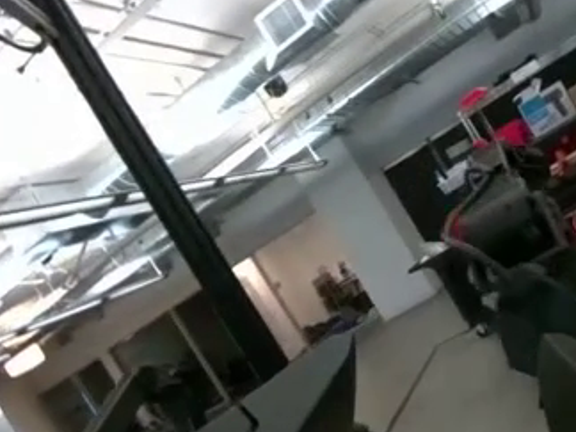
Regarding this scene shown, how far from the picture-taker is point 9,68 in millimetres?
3392

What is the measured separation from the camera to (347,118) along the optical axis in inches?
207.11

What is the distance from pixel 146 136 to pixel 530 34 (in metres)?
4.576

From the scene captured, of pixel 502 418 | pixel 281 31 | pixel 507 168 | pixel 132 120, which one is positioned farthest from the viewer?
pixel 281 31

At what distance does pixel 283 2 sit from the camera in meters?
4.070

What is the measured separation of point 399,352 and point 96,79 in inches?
183.93

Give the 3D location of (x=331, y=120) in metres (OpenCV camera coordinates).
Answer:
(0.409, -0.855, 5.260)

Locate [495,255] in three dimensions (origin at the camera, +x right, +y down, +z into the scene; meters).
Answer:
(0.166, 0.031, 0.443)

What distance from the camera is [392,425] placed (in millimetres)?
3651

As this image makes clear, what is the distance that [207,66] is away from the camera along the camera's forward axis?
4.440 metres

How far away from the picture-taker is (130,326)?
17.137 ft

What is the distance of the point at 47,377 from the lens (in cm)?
527.2

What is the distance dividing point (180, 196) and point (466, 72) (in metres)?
4.533

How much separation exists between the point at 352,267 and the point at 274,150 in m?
1.271

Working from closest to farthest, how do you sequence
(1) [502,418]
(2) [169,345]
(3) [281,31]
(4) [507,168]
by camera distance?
(4) [507,168] < (1) [502,418] < (3) [281,31] < (2) [169,345]

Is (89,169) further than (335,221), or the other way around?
(335,221)

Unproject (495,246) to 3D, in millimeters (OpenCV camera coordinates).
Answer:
(166, 24, 444)

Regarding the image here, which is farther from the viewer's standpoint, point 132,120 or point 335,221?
point 335,221

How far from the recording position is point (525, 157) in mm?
657

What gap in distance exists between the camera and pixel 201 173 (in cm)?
507.7

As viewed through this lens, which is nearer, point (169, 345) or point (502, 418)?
point (502, 418)

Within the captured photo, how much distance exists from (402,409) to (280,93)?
2.672 metres

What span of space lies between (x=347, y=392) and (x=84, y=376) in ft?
18.318
